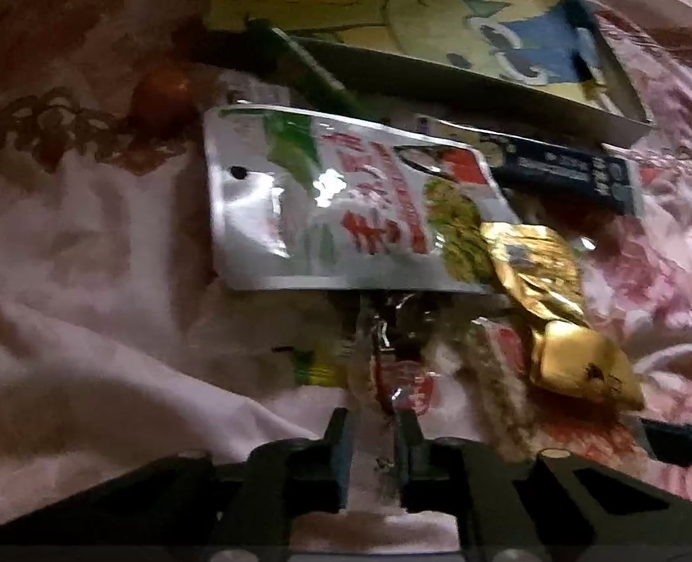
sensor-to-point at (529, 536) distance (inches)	2.4
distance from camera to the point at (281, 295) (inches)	6.9
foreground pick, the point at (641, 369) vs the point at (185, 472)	point at (185, 472)
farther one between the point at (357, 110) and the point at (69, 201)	point at (357, 110)
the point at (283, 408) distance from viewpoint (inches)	6.9
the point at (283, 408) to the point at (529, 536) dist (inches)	4.9
